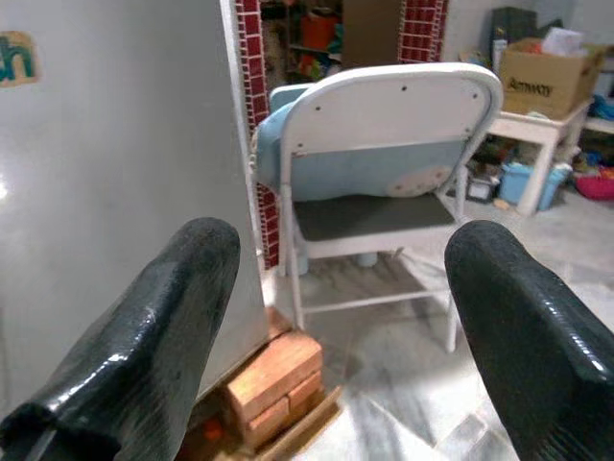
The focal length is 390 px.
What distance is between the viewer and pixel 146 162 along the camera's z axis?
1.618 ft

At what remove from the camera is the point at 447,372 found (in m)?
0.978

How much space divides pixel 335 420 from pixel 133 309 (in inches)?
36.97

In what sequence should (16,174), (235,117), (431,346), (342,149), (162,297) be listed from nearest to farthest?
(162,297), (16,174), (235,117), (342,149), (431,346)

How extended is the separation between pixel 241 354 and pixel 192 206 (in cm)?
35.5

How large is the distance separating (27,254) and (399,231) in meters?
0.666

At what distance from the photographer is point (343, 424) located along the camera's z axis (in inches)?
34.73

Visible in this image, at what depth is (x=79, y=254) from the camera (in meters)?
0.468

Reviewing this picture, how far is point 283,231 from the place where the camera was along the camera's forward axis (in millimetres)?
857

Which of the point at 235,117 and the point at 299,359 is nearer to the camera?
the point at 235,117

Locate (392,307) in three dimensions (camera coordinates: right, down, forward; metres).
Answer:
(0.257, 0.246, 1.168)

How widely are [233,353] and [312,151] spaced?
0.426m

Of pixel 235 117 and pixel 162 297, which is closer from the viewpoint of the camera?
pixel 162 297

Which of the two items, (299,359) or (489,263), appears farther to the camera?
(299,359)

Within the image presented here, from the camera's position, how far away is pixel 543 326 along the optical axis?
64 mm

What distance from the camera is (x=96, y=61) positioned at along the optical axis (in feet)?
1.362

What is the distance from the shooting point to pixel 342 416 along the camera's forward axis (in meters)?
0.898

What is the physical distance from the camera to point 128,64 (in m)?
0.440

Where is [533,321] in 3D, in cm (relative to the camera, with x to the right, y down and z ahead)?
(3.9, 1.6, 6.6)

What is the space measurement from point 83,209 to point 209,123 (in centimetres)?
19.9

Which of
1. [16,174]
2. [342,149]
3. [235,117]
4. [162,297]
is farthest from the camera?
[342,149]

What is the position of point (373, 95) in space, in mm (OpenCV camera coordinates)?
(114, -225, 671)

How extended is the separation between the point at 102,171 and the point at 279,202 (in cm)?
43.5
